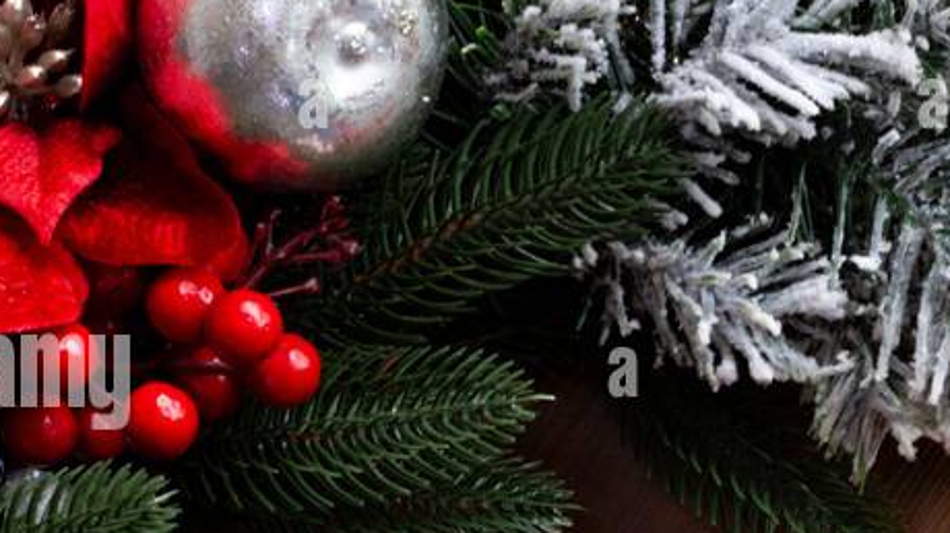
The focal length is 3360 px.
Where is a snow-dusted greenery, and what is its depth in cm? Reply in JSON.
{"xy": [901, 195], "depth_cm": 64.4}
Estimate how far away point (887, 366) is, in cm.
64.7
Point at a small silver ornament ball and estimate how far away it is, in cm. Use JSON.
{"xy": [294, 32], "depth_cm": 59.4}
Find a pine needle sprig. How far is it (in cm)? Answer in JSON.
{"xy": [498, 213], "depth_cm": 62.6}
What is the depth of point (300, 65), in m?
0.596
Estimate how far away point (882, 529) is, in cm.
67.7
